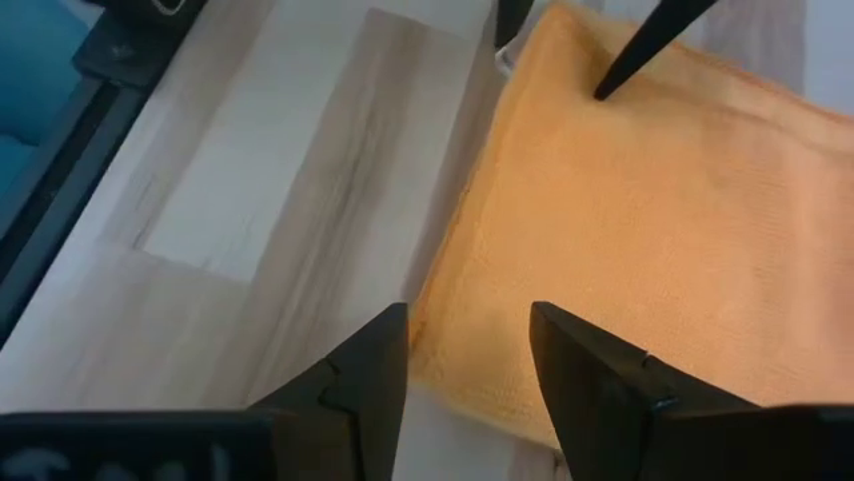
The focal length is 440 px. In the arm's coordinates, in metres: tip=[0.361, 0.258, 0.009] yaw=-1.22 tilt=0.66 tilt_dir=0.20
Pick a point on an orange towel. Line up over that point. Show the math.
Orange towel: at (657, 207)
Spot straight below the gripper: (456, 324)
Error right in the image ≈ 0.072 m
Error up in the image ≈ 0.041 m
Image right, in the arm's axes = (cos(yaw), sin(yaw)) = (cos(-1.22), sin(-1.22)) = (0.344, -0.939)
Image up, in the arm's axes = (-sin(yaw), cos(yaw)) = (0.939, 0.344)
Move = error right * image right + error up * image up = 0.072 * (0.344, -0.939) + 0.041 * (0.939, 0.344) = (0.063, -0.054) m
Target = tip + move = (0.361, 0.258) + (0.063, -0.054) = (0.424, 0.204) m
Distance to move = sqrt(0.063^2 + (-0.054)^2) = 0.083 m
Lined up before the move (within 0.02 m)? 0.083 >= 0.02, so no
